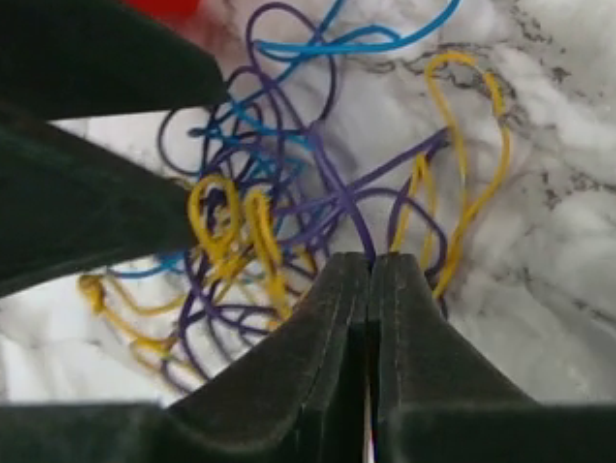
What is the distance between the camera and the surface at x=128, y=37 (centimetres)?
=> 19.7 centimetres from the camera.
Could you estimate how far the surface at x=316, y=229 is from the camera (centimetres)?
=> Roughly 22.0 centimetres from the viewpoint.
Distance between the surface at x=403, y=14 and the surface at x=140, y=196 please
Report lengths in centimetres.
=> Approximately 9.5 centimetres.
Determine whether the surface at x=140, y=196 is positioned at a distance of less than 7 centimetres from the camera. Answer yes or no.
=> no
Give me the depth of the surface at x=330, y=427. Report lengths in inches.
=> The camera is 2.9 inches from the surface at x=330, y=427.
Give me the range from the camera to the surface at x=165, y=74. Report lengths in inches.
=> Looks like 8.0 inches.
